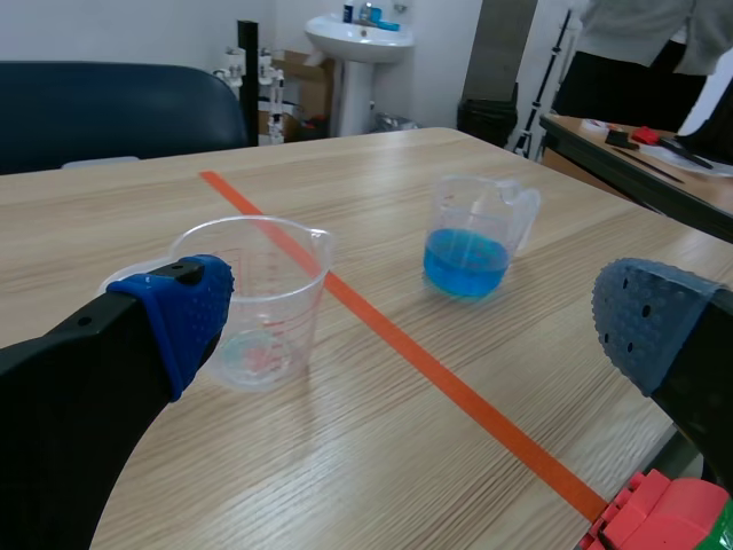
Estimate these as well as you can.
Question: If the image were rotated by 180 degrees, would the orange strip lie to the left or right of the blue solution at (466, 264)? Format: JSON
Answer: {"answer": "left"}

Question: Is it wrong to say that the blue solution sits left of the orange strip from the camera's point of view? Format: JSON
Answer: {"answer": "no"}

